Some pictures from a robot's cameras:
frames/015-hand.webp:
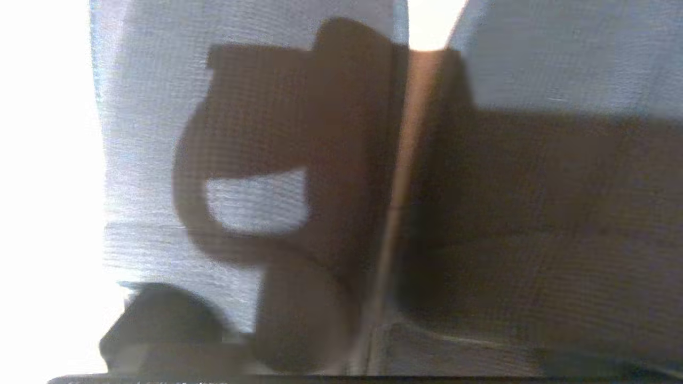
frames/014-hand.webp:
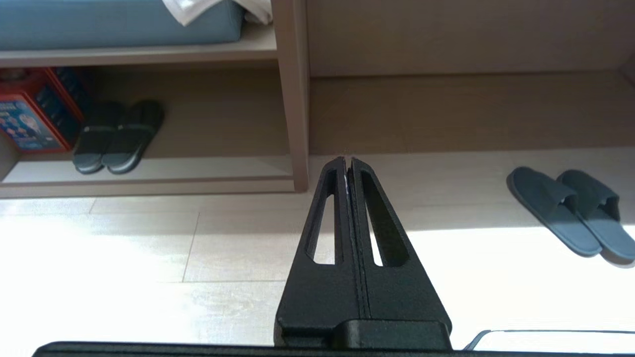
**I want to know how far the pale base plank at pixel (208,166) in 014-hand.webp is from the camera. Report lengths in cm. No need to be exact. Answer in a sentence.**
The camera is 87 cm from the pale base plank at pixel (208,166) in 014-hand.webp.

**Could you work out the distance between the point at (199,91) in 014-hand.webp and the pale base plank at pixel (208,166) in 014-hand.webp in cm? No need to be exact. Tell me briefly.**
approx 33 cm

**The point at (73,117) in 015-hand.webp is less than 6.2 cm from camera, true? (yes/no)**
No

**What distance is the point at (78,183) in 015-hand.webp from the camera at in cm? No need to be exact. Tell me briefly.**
Approximately 12 cm.

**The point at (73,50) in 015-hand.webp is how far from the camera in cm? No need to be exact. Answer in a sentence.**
I'd estimate 11 cm.

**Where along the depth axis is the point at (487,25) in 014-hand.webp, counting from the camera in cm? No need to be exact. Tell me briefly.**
Somewhere near 106 cm.

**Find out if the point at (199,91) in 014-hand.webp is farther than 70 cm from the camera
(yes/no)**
Yes

